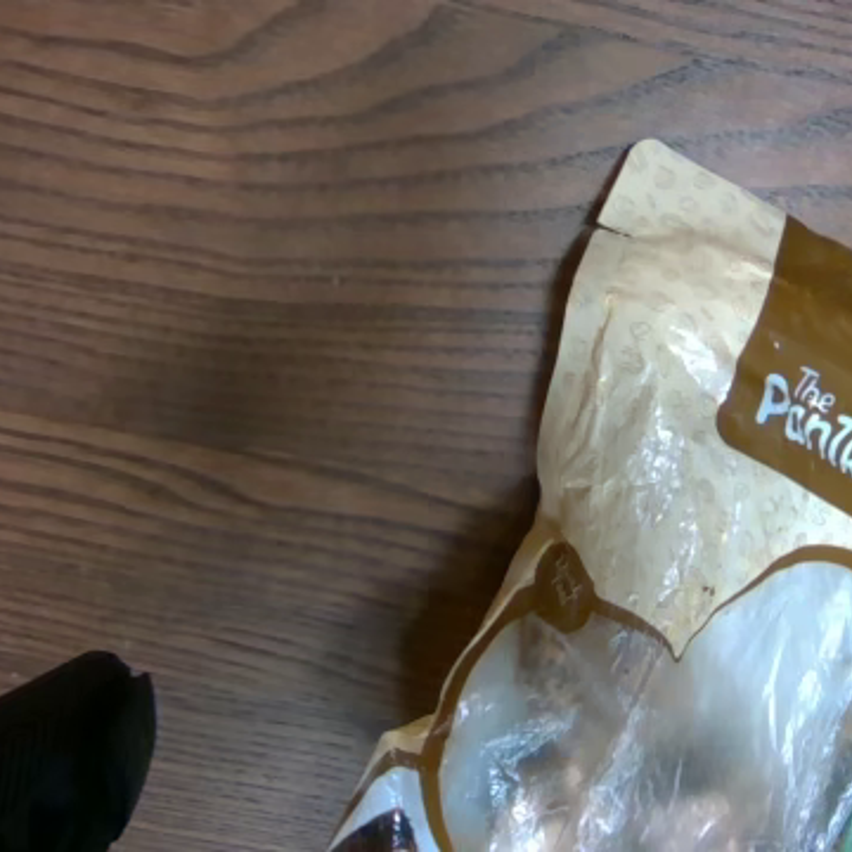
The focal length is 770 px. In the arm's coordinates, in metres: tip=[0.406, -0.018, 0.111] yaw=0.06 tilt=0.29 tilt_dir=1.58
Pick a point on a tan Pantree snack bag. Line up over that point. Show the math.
Tan Pantree snack bag: at (796, 417)
Spot straight below the gripper: (496, 480)
Error right in the image ≈ 0.070 m
Error up in the image ≈ 0.023 m
Image right, in the arm's axes = (cos(yaw), sin(yaw)) = (cos(0.06), sin(0.06)) = (0.998, 0.060)
Image up, in the arm's axes = (-sin(yaw), cos(yaw)) = (-0.060, 0.998)
Move = error right · image right + error up · image up = 0.070 · (0.998, 0.060) + 0.023 · (-0.060, 0.998) = (0.068, 0.027) m
Target = tip + move = (0.406, -0.018) + (0.068, 0.027) = (0.474, 0.009) m
Length of the move = √(0.068² + 0.027²) = 0.073 m
Already lined up (within 0.02 m)? 0.073 ≥ 0.02, so no
